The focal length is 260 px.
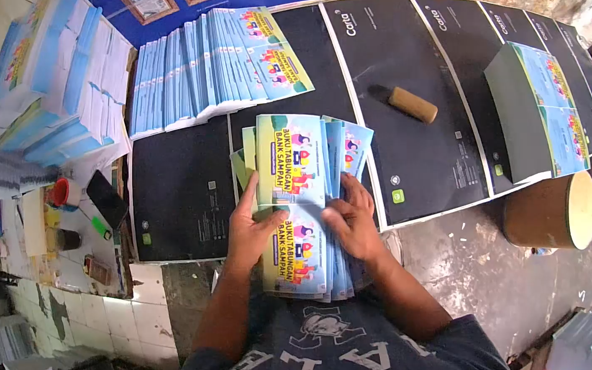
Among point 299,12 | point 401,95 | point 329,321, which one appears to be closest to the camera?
point 329,321

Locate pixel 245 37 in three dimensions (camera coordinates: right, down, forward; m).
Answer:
(-0.118, -0.354, 0.536)

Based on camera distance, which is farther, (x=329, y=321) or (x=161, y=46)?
(x=161, y=46)

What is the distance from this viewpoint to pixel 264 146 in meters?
0.424

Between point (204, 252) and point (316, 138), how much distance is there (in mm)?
330

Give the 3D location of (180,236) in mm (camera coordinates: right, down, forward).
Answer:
(-252, 116, 520)

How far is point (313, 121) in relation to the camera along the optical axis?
44.5cm

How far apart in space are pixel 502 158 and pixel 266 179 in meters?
0.567

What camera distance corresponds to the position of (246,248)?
400 millimetres

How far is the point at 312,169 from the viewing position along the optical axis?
1.428 ft

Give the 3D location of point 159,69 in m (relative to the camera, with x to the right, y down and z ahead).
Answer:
(-0.362, -0.307, 0.570)

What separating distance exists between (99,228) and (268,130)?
488 mm

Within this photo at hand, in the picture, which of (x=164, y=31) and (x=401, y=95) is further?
(x=164, y=31)

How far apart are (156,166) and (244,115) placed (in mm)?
247

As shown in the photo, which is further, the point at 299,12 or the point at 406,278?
the point at 299,12

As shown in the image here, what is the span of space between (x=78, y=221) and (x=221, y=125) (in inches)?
19.08

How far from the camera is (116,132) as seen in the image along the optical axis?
20.25 inches

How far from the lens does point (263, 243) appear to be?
41.1 cm

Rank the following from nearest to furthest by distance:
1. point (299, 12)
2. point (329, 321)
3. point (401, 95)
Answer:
point (329, 321) < point (401, 95) < point (299, 12)

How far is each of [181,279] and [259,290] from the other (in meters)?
1.116

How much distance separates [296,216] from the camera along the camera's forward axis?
0.421m

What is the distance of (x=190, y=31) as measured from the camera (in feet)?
1.813

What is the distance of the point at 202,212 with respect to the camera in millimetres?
524
